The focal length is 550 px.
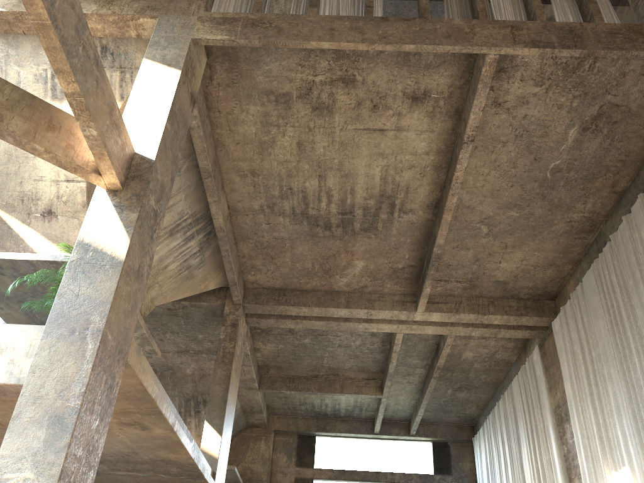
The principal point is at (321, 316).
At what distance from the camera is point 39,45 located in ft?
29.2

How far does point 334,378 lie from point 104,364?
13939mm

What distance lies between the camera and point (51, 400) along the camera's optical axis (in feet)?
16.9

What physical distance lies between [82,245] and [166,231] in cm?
554

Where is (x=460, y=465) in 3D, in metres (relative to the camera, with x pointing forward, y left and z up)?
(21.71, -5.45, -5.87)

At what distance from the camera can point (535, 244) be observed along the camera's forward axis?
1260 centimetres

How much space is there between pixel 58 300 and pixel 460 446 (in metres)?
19.1

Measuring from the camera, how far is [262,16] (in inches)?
333

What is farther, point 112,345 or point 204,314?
point 204,314

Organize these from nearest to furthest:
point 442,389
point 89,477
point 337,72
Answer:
point 89,477
point 337,72
point 442,389

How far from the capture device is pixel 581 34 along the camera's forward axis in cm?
820

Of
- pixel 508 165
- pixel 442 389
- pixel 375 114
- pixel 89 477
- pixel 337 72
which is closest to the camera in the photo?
pixel 89 477

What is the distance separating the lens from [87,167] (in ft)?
20.7

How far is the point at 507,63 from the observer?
885 centimetres

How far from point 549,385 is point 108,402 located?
12.1 meters

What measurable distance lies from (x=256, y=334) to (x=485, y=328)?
21.9ft

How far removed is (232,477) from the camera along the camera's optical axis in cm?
1878

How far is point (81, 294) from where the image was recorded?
577 centimetres

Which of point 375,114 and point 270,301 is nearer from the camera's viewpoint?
point 375,114

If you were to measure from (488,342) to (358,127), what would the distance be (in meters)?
8.79

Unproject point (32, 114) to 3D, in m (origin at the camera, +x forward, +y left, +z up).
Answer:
(6.14, 3.22, 2.24)

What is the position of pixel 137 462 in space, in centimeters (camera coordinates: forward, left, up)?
(971, 324, -257)

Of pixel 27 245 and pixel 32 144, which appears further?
pixel 27 245
